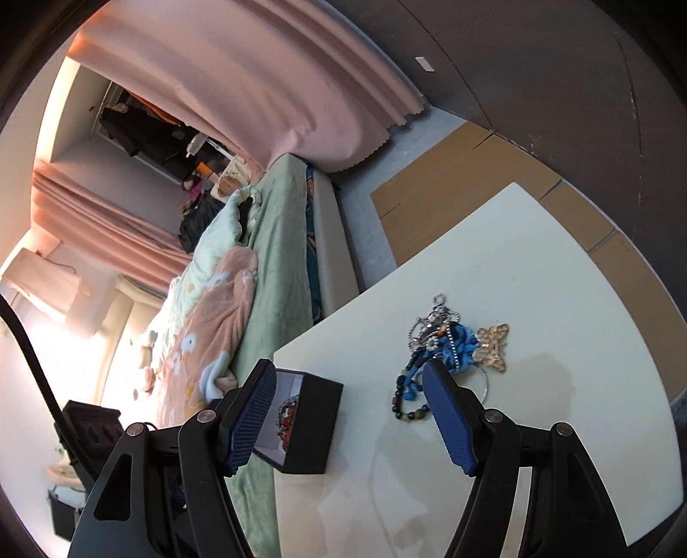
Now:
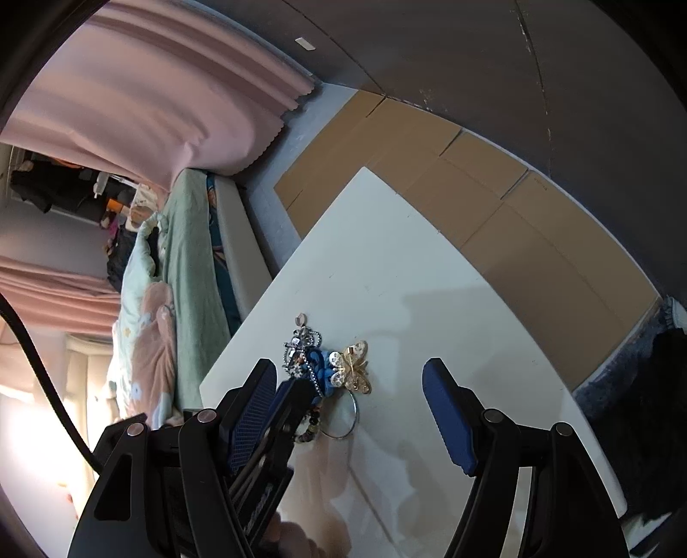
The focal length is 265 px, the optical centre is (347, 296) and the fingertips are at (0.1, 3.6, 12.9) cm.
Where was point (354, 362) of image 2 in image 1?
[496, 341]
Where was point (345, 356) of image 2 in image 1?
[491, 333]
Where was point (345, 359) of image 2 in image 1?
[490, 336]
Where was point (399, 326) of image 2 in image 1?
[541, 318]
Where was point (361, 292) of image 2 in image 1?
[507, 284]
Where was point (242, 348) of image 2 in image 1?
[351, 320]
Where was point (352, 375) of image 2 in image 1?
[492, 353]
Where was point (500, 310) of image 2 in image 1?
[624, 318]
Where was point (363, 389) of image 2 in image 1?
[498, 368]
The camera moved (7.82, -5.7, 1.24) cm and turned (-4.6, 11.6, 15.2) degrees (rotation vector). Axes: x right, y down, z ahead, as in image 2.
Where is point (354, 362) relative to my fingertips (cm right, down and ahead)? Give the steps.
In image 1: (496, 341)
Lens distortion: too large to triangulate
Depth ≈ 19.8 cm
Right of the camera ≈ 0.5 cm
Down from the camera ≈ 5.1 cm
Offset = (right, down, depth) - fingertips = (0.5, 5.1, 19.8) - (0.1, 3.6, 12.9) = (0.4, 1.5, 6.9) cm
Between the fingers? no
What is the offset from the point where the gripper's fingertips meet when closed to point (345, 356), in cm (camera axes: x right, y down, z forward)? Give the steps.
In image 1: (491, 333)
Lens distortion: too large to triangulate
Depth ≈ 20.1 cm
Right of the camera ≈ -0.1 cm
Down from the camera ≈ 4.7 cm
Offset = (right, down, depth) - fingertips = (-0.1, 4.7, 20.1) - (0.1, 3.6, 12.9) = (-0.2, 1.1, 7.2) cm
Between the fingers? no
